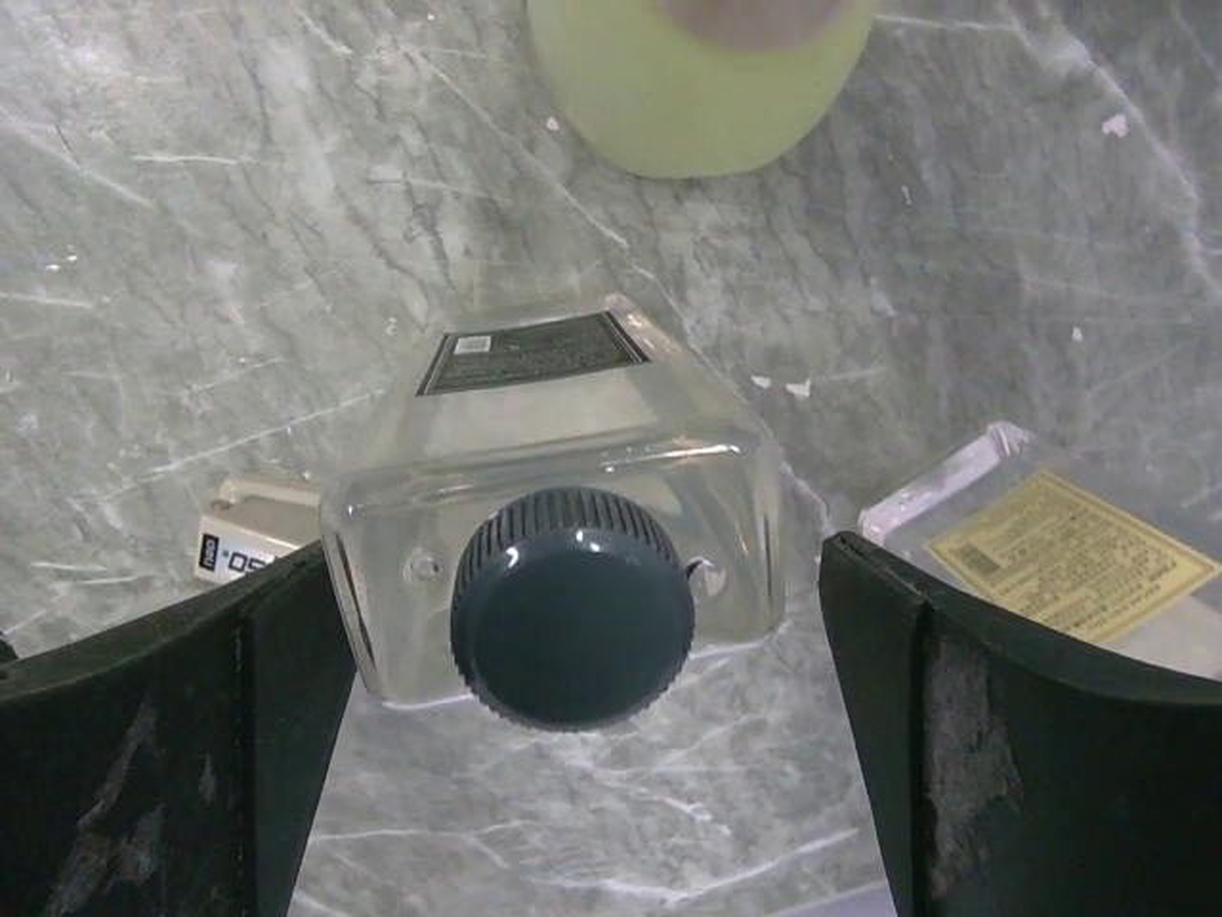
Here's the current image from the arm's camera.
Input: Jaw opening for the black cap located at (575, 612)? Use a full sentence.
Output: The black cap located at (575, 612) measures 0.03 metres across.
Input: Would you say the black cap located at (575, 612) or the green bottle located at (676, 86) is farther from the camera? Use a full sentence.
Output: Depth comparison of the black cap located at (575, 612) and the green bottle located at (676, 86): the farther is the green bottle.
